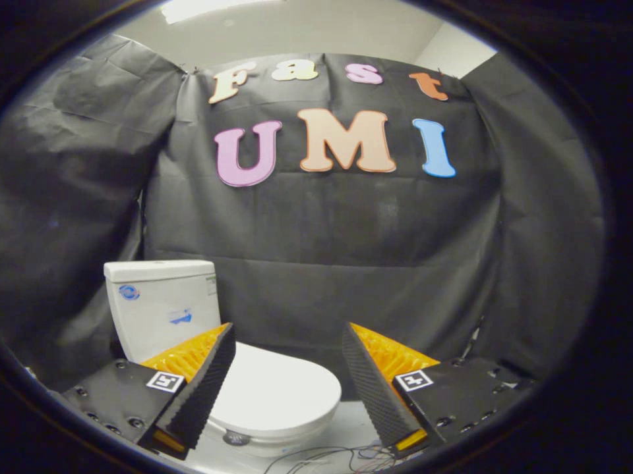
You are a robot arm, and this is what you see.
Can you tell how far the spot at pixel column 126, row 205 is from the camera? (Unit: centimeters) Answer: 63.0
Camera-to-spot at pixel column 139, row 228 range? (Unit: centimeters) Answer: 72.6
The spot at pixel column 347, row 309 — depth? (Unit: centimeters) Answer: 70.5
